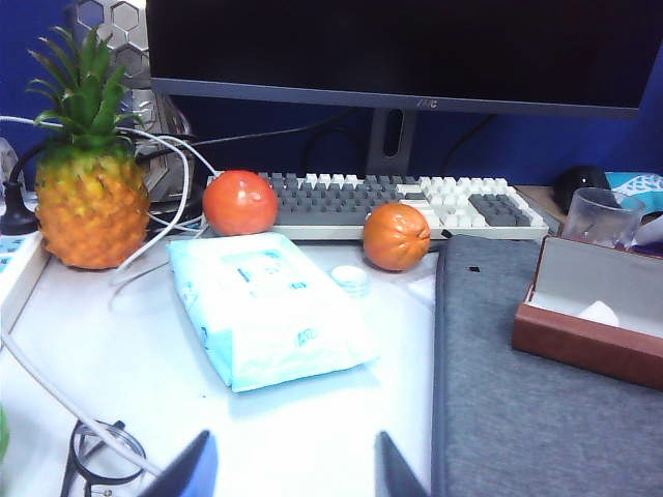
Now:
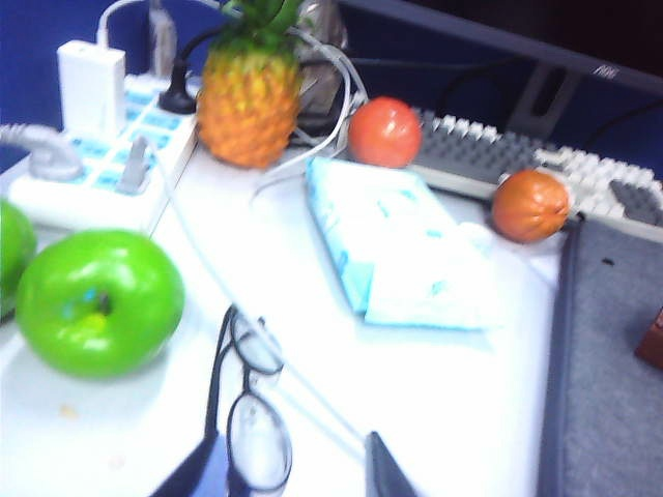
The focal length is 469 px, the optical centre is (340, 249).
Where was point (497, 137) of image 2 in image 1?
[359, 182]
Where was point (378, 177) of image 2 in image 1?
[240, 245]
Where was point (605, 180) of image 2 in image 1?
[464, 197]
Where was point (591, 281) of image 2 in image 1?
[460, 290]
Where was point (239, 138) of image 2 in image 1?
[87, 241]
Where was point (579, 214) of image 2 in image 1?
[444, 232]
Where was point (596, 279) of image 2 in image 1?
[464, 287]
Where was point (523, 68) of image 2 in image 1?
[366, 117]
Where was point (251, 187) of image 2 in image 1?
[109, 288]
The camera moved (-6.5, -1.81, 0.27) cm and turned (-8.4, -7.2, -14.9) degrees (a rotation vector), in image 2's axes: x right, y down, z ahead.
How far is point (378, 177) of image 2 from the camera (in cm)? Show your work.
Match in image 1: (240, 245)
Lens distortion: small
With the camera's turn undone = (240, 245) rotated by (8.4, 7.2, 14.9) degrees = (312, 159)
Disparity in x = 312 - 378 = -66 px
Pixels from centre = 312 - 340 = -28 px
Depth = (focal length * move right - pixels from centre * move ahead) / disparity = (469 * (-6.5) - (-28) * 0.27) / (-66) = (-3048.5 - (-7.56)) / (-66) = -3040.94 / (-66) = 46.1 cm
